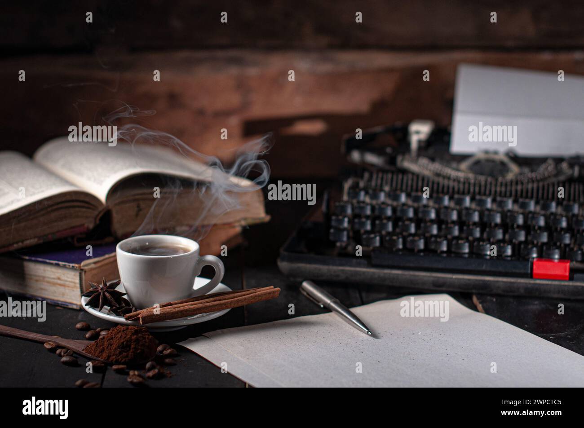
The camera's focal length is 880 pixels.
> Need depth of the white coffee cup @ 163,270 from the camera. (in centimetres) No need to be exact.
72 cm
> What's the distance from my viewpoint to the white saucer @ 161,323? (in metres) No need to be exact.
0.70 m
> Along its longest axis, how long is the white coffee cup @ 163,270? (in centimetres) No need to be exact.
9 cm
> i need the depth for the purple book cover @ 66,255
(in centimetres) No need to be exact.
77 cm
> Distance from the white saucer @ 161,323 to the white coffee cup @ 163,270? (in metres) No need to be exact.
0.04 m
